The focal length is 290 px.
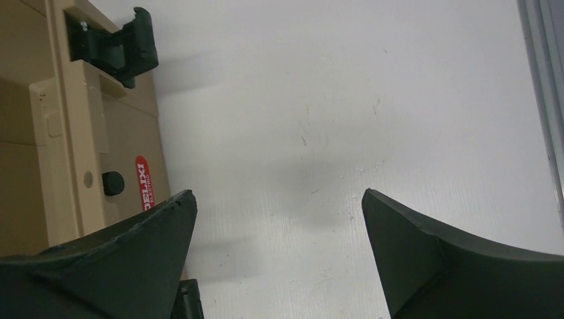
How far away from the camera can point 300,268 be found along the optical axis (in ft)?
1.21

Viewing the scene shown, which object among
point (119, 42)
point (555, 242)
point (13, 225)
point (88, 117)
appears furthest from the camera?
point (13, 225)

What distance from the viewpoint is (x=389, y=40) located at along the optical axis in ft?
1.25

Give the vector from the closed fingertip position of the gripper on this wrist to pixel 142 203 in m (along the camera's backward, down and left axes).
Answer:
(-0.173, 0.030, 0.156)

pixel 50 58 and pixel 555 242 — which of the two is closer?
pixel 555 242

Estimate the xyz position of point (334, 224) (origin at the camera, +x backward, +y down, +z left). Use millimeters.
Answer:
(-368, 81, -68)

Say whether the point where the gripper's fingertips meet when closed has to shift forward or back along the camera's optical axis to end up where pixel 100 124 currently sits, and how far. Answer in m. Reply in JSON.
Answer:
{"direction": "forward", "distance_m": 0.100}

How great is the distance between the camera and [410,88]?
1.223 ft

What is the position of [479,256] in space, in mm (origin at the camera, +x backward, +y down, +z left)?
(-66, 22, -46)

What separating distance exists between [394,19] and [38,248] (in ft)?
1.90

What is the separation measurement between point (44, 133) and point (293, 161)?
0.38 m

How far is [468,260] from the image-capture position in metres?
0.07

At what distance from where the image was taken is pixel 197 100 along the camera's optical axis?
1.340 ft

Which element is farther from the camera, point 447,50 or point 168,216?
point 447,50

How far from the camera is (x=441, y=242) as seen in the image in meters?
0.08

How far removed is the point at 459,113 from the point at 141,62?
0.37m

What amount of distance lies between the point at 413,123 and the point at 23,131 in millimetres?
546

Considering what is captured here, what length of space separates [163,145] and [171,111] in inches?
1.99

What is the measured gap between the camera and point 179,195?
5.26 inches

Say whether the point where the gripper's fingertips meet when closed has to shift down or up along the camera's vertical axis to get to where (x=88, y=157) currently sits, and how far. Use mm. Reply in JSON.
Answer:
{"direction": "up", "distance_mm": 21}

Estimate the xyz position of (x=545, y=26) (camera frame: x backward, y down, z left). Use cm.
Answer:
(-35.8, -16.9, -33.2)

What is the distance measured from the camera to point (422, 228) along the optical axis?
0.09 metres

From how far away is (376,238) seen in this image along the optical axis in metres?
0.13

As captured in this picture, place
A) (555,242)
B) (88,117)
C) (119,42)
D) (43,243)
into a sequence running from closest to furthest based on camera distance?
(88,117) < (119,42) < (555,242) < (43,243)

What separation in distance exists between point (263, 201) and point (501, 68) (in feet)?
1.16

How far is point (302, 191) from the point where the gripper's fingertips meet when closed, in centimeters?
23.1

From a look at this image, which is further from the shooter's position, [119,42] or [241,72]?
[241,72]
